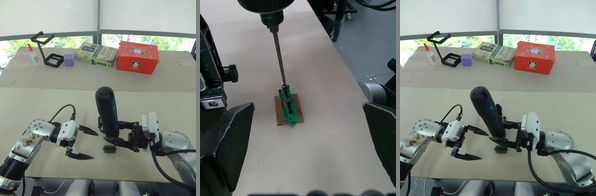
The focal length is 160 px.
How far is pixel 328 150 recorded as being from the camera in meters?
0.147

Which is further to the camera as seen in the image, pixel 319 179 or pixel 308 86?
pixel 308 86

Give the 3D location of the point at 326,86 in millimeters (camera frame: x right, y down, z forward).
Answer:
(35, -15, 205)

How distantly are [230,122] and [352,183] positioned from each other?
10.9cm

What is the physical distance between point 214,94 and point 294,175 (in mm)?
89

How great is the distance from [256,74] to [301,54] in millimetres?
81

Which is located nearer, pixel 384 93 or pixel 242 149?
pixel 242 149

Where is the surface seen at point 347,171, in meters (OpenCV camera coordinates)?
(0.041, 0.061, 0.134)

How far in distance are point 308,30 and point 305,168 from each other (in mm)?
261

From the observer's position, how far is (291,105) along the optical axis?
0.167 metres

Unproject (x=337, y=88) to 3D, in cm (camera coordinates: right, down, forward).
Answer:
(5.0, -1.2, 20.2)

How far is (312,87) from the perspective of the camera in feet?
0.667

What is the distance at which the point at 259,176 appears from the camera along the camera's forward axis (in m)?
0.131

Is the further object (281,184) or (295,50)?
(295,50)

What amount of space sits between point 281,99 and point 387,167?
123 millimetres

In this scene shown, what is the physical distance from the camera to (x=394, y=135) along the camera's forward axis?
0.072 m

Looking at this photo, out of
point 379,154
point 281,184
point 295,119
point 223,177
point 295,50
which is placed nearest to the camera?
point 223,177

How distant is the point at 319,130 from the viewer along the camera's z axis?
16.2 centimetres

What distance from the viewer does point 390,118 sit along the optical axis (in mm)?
74

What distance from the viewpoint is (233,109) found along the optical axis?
0.085 meters

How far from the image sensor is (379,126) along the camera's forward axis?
8.4 cm

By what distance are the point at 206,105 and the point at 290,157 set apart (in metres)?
0.081

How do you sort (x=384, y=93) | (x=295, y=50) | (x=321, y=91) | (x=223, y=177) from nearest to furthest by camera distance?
(x=223, y=177)
(x=321, y=91)
(x=295, y=50)
(x=384, y=93)
